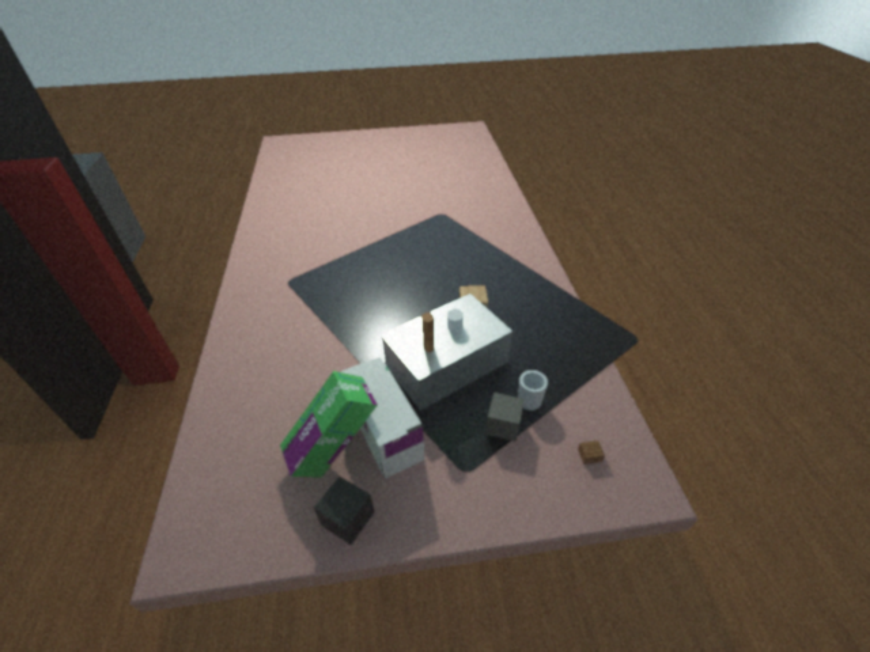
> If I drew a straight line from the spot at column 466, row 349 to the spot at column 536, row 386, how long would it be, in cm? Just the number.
9.7
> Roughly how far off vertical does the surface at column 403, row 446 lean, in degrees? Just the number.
0
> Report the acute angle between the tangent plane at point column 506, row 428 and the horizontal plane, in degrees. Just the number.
89
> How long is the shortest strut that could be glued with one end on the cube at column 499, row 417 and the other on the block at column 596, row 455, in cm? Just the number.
6.8
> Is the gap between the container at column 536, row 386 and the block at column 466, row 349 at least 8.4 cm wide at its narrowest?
No
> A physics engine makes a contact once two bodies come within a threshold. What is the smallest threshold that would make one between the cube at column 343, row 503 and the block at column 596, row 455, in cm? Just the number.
22.9
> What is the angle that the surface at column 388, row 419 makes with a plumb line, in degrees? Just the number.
90
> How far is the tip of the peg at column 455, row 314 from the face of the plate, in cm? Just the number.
2.0
